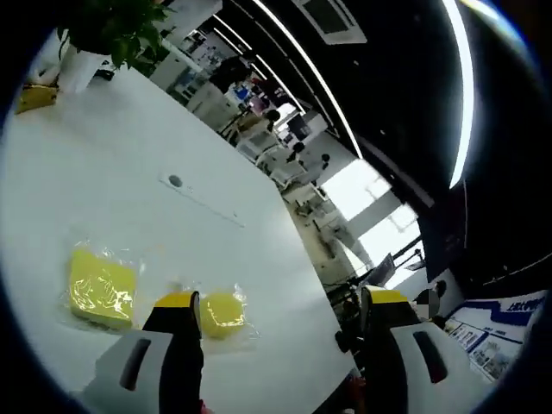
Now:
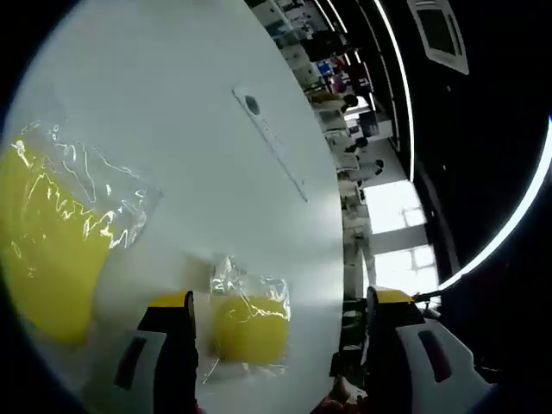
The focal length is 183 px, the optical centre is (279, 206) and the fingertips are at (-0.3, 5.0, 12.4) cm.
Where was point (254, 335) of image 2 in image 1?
[214, 325]
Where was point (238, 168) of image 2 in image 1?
[181, 228]
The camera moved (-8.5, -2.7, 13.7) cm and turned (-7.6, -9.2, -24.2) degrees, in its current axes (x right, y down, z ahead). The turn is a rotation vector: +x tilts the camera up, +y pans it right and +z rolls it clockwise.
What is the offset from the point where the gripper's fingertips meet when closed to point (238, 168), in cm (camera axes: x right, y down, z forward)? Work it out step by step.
Match in image 1: (181, 228)
Lens distortion: too large to triangulate
Depth by eye ≈ 22.1 cm
Right of the camera ≈ -5.1 cm
Down from the camera ≈ -4.8 cm
From the fingertips = (right, down, depth) − fingertips = (-5.1, -4.8, 22.1) − (-0.3, 5.0, 12.4) = (-4.8, -9.8, 9.7) cm
Between the fingers? no
